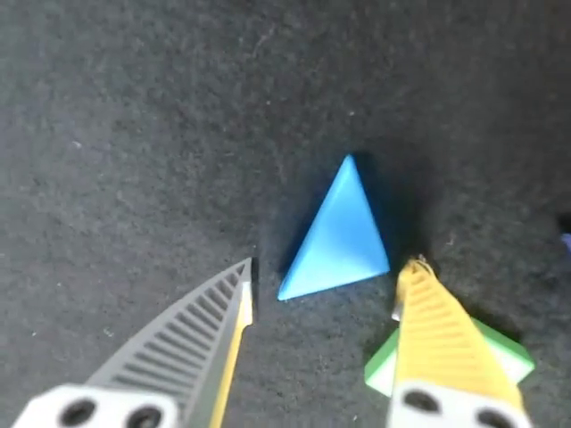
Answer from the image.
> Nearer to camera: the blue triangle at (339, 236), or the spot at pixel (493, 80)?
The spot at pixel (493, 80), I think.
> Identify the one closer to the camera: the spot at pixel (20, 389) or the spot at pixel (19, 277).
The spot at pixel (19, 277) is nearer.
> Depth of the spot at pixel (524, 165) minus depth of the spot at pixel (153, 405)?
0.025 meters more distance.
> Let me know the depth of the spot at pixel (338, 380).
Around 0.131 meters.
